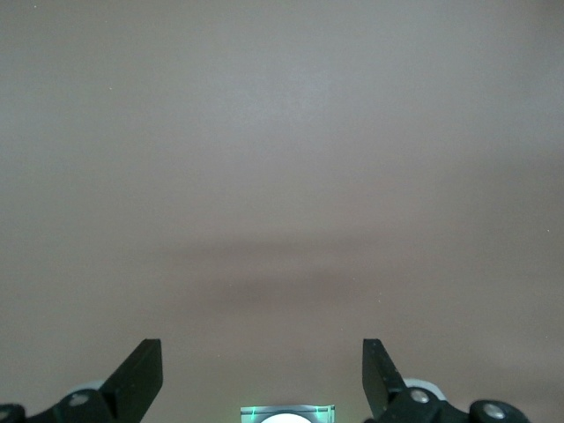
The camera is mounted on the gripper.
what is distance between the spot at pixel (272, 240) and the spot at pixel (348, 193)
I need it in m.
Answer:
0.166
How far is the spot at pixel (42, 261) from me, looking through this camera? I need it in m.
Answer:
0.643
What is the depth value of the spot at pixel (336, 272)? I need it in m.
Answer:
0.657
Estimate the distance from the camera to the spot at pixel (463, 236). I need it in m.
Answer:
0.649
